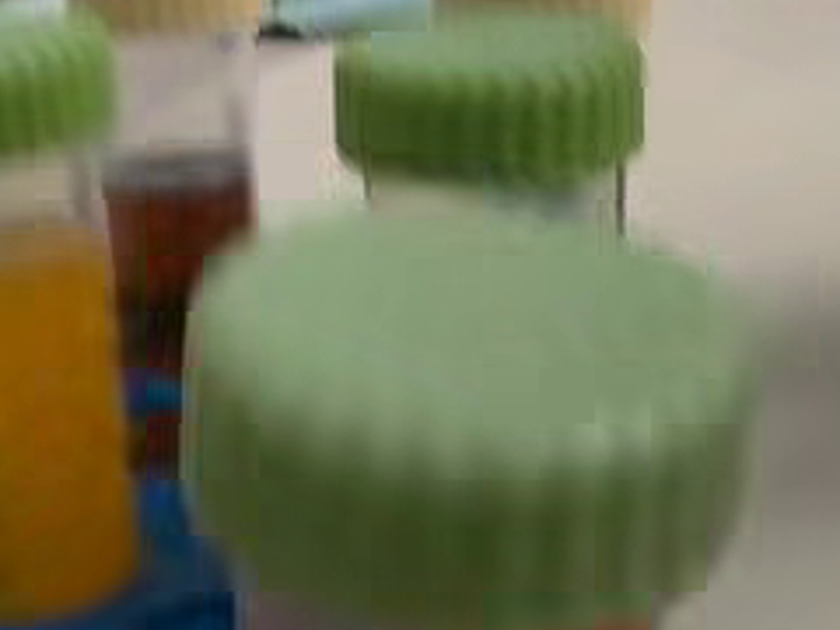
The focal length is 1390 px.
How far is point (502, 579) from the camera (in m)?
0.080
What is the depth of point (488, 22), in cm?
16.6
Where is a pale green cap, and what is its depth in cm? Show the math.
Position in the image: (463, 428)
Edges: (186, 393), (742, 463)
Size in the image = sqrt((742 - 186)^2 + (463 - 393)^2) = 560 px
True size ≈ 3.5 cm
Distance from the camera = focal length * true size / size in the image = 1390 * 3.5 / 560 = 8.7 cm
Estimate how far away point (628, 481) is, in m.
0.079
